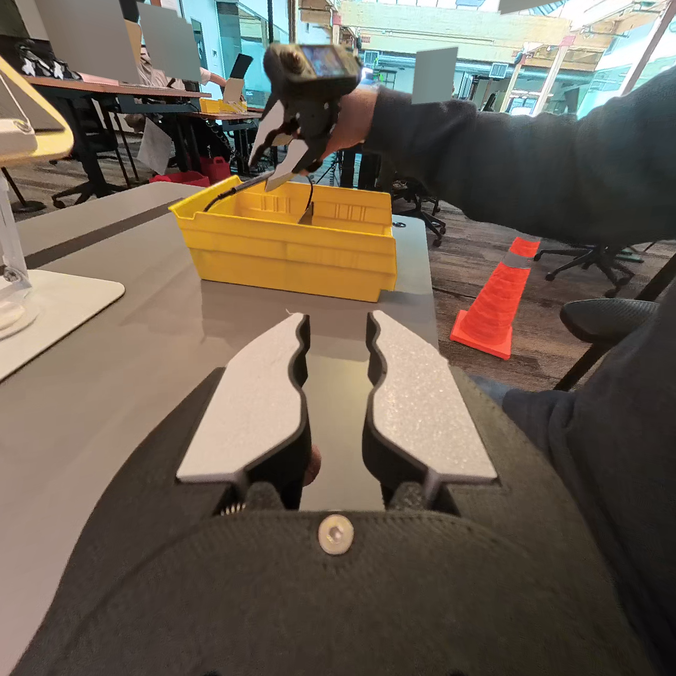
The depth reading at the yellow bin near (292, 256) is 37.2cm.
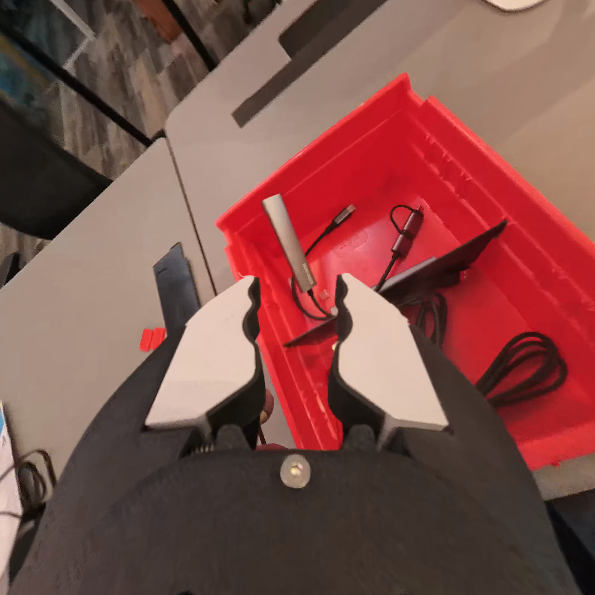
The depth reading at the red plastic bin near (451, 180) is 21.6cm.
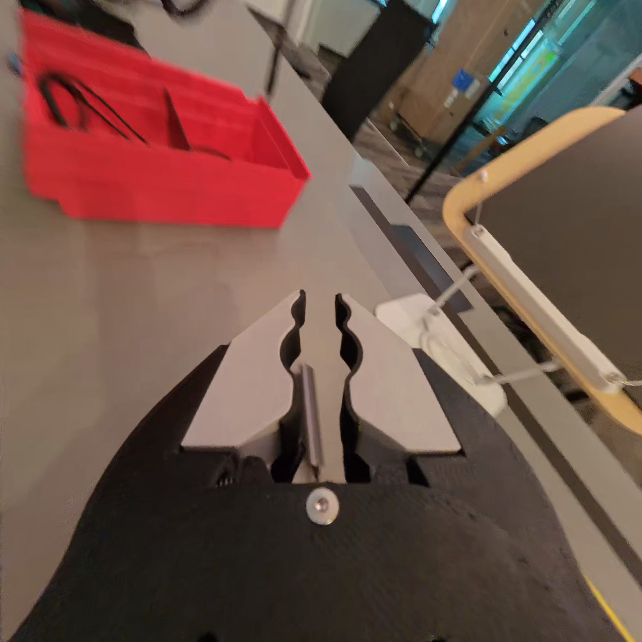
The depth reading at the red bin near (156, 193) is 31.3cm.
